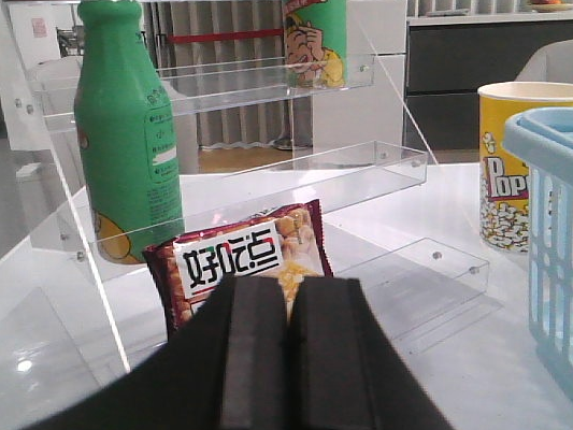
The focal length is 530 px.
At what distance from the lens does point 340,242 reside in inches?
25.62

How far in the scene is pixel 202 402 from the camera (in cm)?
7.3

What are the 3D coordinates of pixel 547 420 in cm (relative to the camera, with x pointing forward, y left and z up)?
(36.4, -17.7, -13.9)

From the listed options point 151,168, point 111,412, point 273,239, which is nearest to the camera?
point 111,412

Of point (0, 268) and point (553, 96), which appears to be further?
point (0, 268)

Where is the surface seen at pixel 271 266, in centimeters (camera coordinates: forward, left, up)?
(38.8, 1.1, -3.7)

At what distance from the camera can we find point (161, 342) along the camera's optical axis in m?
0.47

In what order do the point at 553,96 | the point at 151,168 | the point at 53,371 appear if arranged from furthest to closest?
the point at 553,96 > the point at 53,371 > the point at 151,168

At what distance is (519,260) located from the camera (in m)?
0.58

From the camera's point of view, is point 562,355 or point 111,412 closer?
point 111,412

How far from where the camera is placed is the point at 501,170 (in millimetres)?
573

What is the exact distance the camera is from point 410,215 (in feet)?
2.37

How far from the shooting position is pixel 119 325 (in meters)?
0.50

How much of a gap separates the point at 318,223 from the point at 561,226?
171 mm

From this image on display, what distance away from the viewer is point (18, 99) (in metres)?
0.44

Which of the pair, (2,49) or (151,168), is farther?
(2,49)

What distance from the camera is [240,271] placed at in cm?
37.3

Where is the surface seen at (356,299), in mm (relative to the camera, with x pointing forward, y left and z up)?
(104, -14, -16)

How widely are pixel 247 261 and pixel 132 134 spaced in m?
0.12

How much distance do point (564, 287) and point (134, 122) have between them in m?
0.31

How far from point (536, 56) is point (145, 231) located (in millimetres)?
1618

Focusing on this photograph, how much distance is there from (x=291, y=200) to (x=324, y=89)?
167mm

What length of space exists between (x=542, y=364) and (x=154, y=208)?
322 mm
